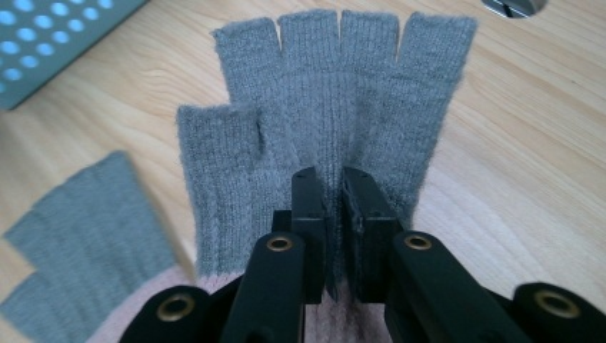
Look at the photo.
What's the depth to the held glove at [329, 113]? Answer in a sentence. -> Looking through the camera, the held glove at [329, 113] is about 0.099 metres away.
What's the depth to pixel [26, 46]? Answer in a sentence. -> Looking through the camera, pixel [26, 46] is about 0.233 metres away.
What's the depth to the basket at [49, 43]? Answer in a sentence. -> Looking through the camera, the basket at [49, 43] is about 0.243 metres away.
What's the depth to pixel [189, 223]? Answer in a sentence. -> Looking through the camera, pixel [189, 223] is about 0.206 metres away.
